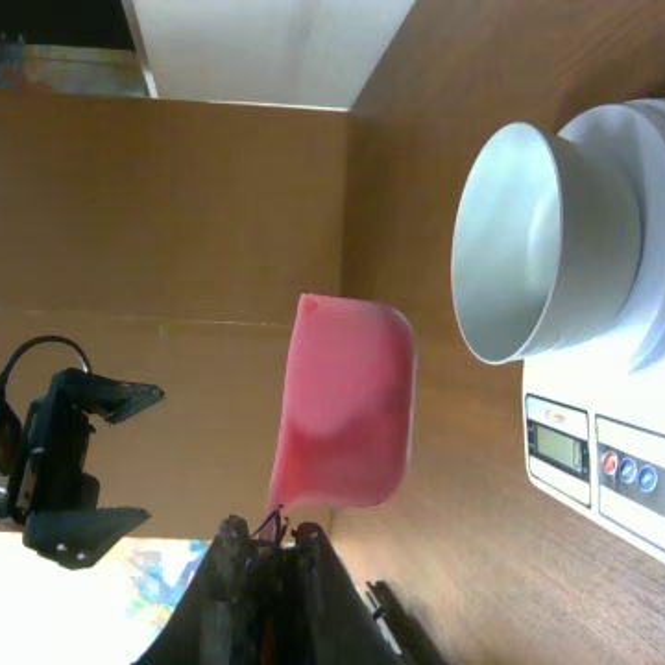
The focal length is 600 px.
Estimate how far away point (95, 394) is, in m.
0.47
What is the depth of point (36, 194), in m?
1.09
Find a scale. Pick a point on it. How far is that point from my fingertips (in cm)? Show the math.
Where the fingertips would meet: at (281, 551), depth ≈ 9.5 cm
Scale: at (630, 394), depth ≈ 29.1 cm
Forward = object depth - fingertip depth = 29.1 - 9.5 = 19.6 cm
Right of the fingertips ≈ 17.0 cm
Down from the fingertips ≈ -0.4 cm
Straight-line distance = √(forward² + right² + down²) = √(19.6² + 17.0² + (-0.4)²) = 25.9 cm
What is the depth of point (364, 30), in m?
0.82
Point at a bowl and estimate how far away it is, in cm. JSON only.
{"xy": [566, 242], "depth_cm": 24.7}
